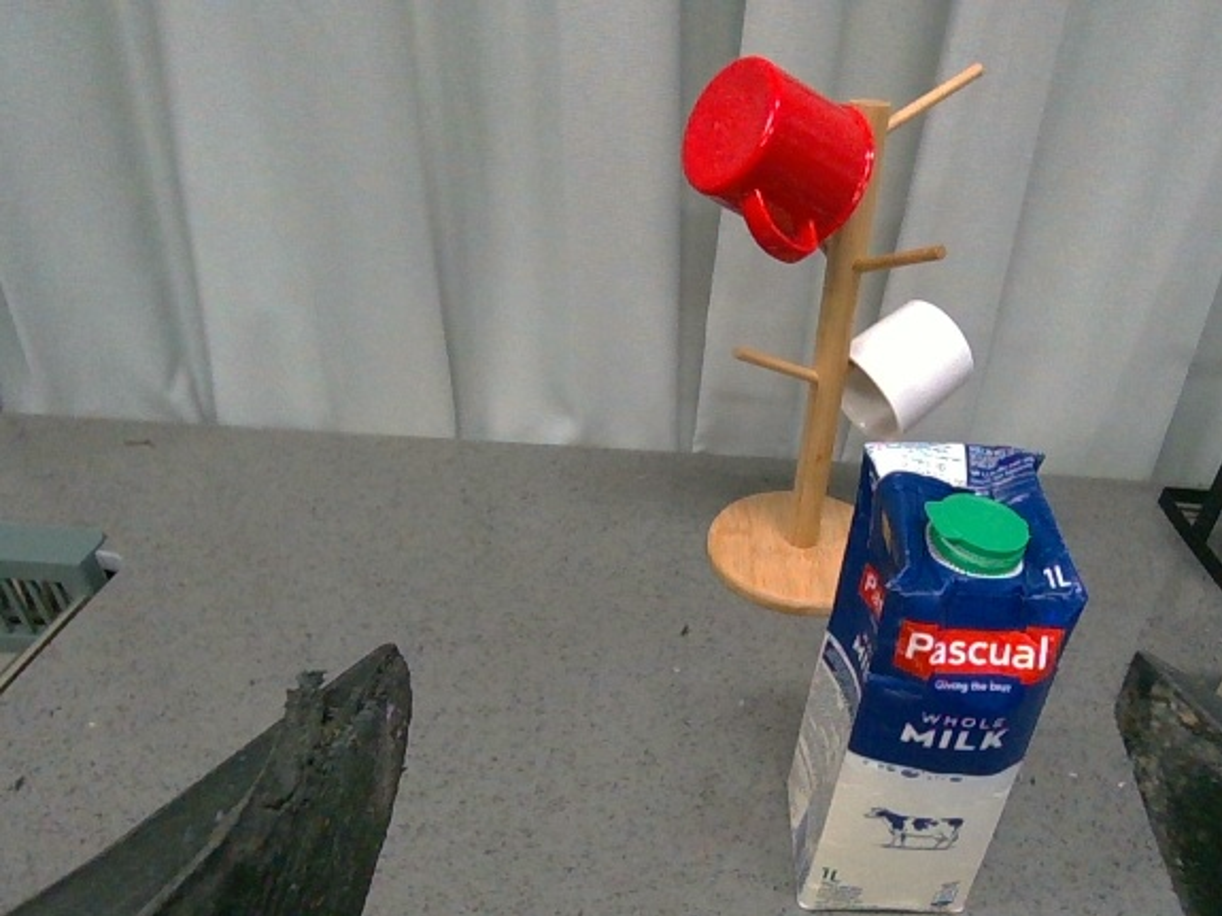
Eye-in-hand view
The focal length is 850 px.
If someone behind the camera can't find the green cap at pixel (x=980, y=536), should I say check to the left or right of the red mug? Right.
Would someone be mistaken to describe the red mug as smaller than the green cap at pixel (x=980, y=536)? Yes.
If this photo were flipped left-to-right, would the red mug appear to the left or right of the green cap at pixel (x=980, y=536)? Right.
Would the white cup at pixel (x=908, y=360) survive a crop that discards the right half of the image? No.
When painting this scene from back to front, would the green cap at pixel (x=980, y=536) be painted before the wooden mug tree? No.
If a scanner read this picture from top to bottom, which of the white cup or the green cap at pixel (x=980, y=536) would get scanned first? The white cup.
